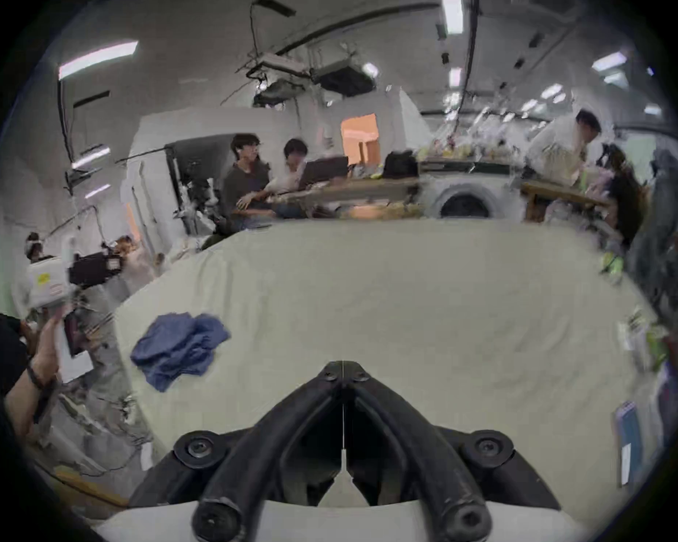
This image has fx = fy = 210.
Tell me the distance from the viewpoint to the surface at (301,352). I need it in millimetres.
The depth is 330 millimetres.
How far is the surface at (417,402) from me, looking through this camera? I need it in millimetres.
Roughly 217 millimetres.
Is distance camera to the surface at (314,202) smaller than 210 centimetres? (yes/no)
Yes.
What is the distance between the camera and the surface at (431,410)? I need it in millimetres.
I'd say 201 millimetres.
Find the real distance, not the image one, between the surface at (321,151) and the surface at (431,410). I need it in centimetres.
It comes to 647.7 centimetres.
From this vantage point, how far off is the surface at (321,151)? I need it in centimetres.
Depth: 547.5 centimetres.
